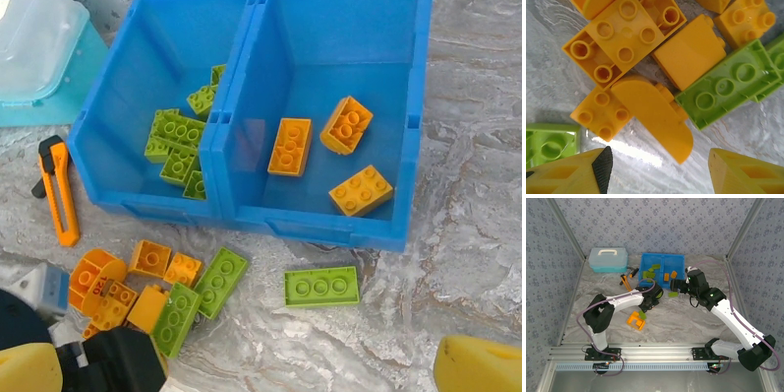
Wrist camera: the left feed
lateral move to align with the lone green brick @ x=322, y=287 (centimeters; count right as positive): +7
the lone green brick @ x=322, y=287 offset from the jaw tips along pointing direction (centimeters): 21
